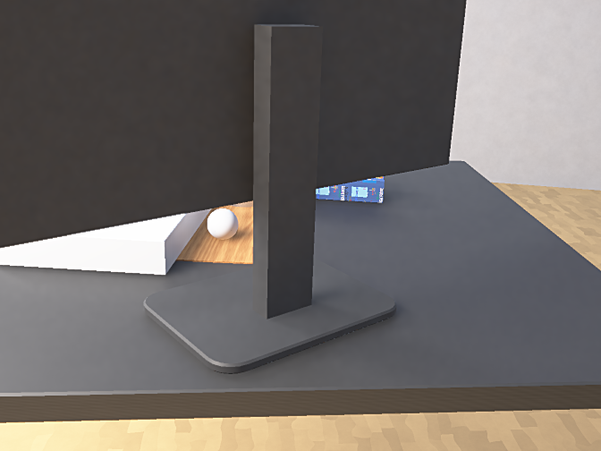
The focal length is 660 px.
1. How far off is the monitor at pixel x=211, y=138 from whoever took this picture?
569mm.
2. Estimate depth: the ball at pixel x=223, y=224.
831mm.
3. distance from the ball at pixel x=223, y=224 to the monitor at pixel x=211, y=138?
273mm.
4. Along the viewing direction, how far away is the surface at x=245, y=138?
590mm.
5. What depth would a depth sensor at the camera report for the surface at x=106, y=192?
525mm.
6. What is the Euclidean distance between the surface at x=245, y=138 and the surface at x=92, y=366?
237mm.
7. Find the depth of the surface at x=452, y=166.
1270mm.
8. How far from the surface at x=62, y=222 is the surface at x=452, y=166?
905mm.
